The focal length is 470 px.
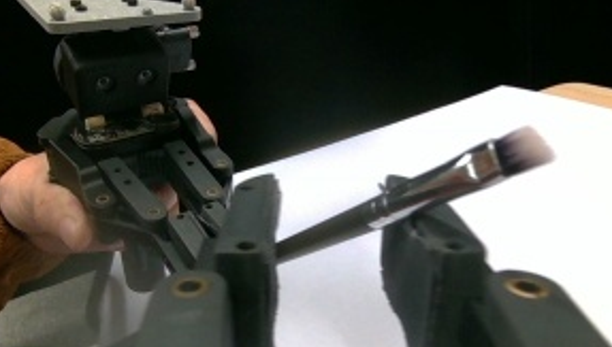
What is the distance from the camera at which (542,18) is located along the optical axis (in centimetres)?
126.1

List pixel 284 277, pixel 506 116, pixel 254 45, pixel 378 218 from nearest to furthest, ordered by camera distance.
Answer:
pixel 378 218 < pixel 284 277 < pixel 506 116 < pixel 254 45

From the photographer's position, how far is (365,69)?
117.1cm

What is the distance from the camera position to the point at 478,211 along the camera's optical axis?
0.356 metres

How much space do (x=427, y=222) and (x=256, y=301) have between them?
1.34 inches

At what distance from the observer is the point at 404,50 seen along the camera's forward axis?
118.2 centimetres

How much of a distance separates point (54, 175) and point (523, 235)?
11.44 inches

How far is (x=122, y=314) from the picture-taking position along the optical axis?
1.091ft

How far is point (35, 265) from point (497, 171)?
0.292 m

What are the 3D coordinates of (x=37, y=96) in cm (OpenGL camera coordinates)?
(-57.3, 16.4, -96.6)

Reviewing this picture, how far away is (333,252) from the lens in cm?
34.8

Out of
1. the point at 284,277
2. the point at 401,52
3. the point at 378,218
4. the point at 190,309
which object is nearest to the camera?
the point at 190,309

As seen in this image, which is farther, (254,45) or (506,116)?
(254,45)

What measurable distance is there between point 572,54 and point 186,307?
139.3 centimetres

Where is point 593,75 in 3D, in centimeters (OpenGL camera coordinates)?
(73.3, 25.0, -120.6)

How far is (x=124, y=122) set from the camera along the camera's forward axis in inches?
8.56

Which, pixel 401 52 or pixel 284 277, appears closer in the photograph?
pixel 284 277

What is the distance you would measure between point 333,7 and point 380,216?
3.552 feet

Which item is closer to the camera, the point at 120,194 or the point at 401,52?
the point at 120,194

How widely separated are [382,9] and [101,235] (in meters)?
1.069

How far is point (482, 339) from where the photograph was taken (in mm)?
70

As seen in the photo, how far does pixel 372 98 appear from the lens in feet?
3.940

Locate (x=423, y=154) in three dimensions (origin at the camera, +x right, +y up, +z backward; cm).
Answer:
(11.7, 1.9, -46.8)
